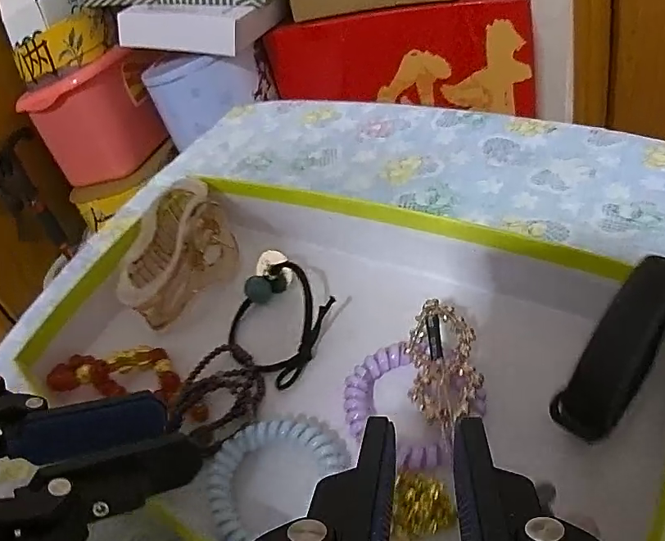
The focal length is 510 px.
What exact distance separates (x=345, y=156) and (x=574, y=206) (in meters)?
0.151

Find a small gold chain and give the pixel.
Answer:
(420, 508)

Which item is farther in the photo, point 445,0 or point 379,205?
point 445,0

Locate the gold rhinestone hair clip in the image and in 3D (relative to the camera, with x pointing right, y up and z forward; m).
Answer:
(446, 365), at (0.041, -0.034, 0.175)

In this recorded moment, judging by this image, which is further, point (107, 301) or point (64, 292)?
point (64, 292)

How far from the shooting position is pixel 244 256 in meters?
0.271

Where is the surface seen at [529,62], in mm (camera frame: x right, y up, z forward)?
(276, 312, 655)

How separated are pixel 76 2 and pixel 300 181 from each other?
70.8 centimetres

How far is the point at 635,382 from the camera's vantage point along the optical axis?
0.129 metres

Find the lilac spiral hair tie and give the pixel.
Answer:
(383, 393)

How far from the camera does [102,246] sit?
13.24 inches

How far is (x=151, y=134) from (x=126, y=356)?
2.264 feet

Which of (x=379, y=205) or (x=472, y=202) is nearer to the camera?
(x=379, y=205)

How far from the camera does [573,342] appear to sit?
7.04 inches

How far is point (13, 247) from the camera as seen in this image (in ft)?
2.521

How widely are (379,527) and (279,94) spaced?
2.538 feet

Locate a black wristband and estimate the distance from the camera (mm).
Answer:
[621,361], 120 mm

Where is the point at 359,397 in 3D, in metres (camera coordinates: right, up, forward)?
(0.009, -0.048, 0.185)

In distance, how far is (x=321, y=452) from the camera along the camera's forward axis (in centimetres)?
17.7

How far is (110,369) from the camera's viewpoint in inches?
8.85

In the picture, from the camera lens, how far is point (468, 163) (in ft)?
0.926
